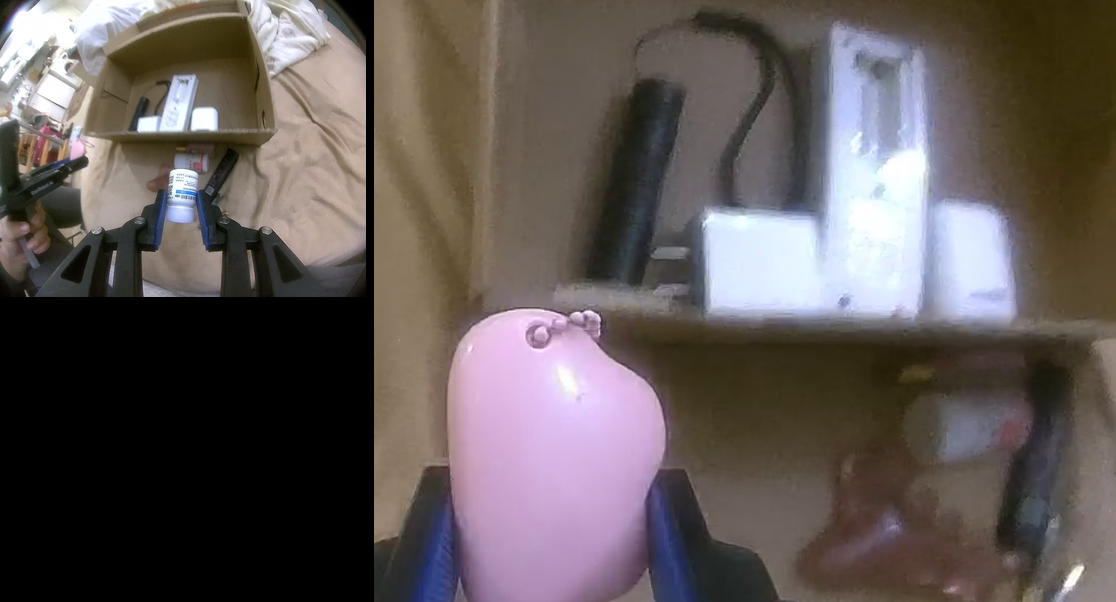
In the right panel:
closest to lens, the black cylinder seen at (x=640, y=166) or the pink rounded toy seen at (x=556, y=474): the pink rounded toy
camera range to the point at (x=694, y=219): 0.235 m
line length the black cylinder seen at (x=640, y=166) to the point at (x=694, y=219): 0.025 m
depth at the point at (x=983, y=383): 0.261 m
